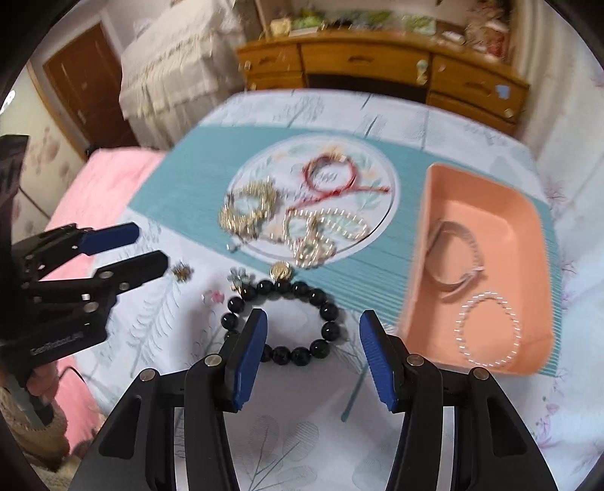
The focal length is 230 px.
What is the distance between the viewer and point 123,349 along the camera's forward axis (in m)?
0.196

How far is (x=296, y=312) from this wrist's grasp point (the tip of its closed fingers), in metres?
0.064

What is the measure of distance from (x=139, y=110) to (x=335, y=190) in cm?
198.8

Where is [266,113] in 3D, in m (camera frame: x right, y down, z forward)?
(-0.084, -0.275, 0.366)

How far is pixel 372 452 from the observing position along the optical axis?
0.127m

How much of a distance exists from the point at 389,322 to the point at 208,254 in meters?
0.194

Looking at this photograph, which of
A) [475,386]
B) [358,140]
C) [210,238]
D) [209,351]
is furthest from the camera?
[358,140]

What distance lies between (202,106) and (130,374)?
1.322 metres

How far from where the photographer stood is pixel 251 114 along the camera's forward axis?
1.228 feet

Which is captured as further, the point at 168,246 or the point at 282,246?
the point at 168,246

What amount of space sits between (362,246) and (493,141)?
12.77 inches

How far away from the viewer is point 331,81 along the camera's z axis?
0.724 metres

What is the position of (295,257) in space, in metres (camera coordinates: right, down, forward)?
(-0.015, -0.002, 0.214)

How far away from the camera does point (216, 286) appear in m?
0.215

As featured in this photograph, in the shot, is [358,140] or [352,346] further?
[358,140]

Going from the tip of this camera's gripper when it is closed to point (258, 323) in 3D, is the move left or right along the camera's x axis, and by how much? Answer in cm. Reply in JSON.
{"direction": "left", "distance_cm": 2.6}

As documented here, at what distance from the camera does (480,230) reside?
0.194 metres

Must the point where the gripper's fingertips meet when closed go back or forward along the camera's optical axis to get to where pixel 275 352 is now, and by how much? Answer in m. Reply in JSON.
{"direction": "forward", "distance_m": 0.037}

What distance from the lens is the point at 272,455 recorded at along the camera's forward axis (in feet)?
0.446

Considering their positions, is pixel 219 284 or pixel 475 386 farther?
pixel 219 284

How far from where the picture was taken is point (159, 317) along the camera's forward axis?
0.209 metres

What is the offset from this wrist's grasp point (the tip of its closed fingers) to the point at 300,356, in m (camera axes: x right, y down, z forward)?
(-0.009, 0.036, 0.034)

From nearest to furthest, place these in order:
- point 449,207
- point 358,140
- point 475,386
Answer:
point 475,386, point 449,207, point 358,140

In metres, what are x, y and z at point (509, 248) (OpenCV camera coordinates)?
(0.210, -0.012, 0.178)

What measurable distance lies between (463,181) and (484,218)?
51 millimetres

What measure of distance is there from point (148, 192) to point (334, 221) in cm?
33.6

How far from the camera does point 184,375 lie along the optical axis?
0.067 metres
